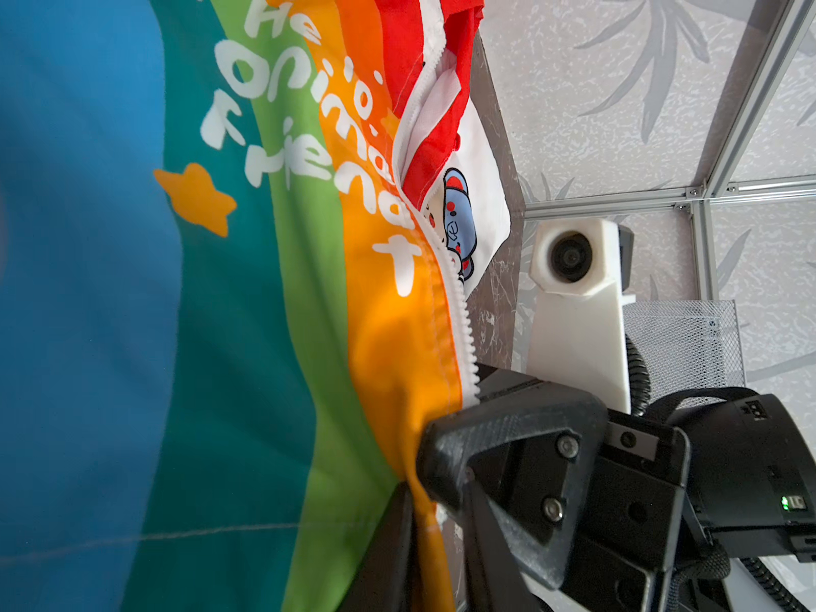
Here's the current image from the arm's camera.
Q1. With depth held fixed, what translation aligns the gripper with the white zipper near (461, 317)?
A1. Right by 0.4 inches, up by 1.3 inches.

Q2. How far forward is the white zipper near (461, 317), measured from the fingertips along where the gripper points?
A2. Roughly 1.6 inches.

